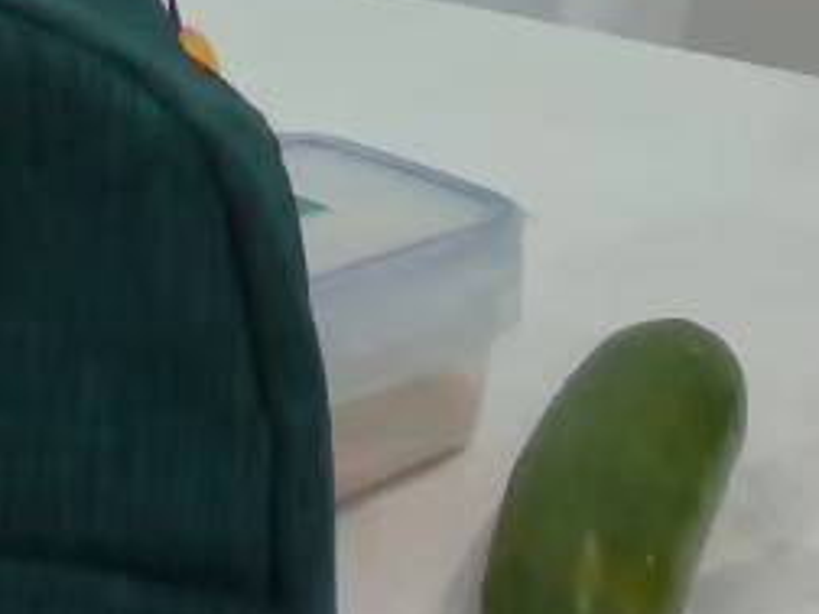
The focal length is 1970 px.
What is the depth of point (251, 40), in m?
0.89
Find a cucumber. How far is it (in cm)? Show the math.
Location: (612, 566)
Endpoints: (504, 489), (701, 558)
Size in pixels = √((701 − 504)² + (558 − 489)²) = 209 px
Actual size ≈ 4.4 cm
Depth = focal length × actual size / size in pixels = 1970 × 4.4 / 209 = 41.5 cm
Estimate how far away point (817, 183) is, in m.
0.78
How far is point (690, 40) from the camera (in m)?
1.69
